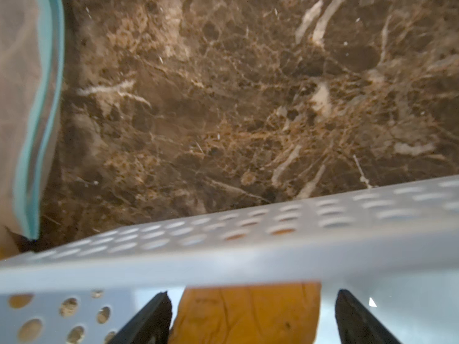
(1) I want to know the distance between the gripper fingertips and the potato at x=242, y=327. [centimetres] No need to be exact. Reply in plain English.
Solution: I estimate 3 centimetres.
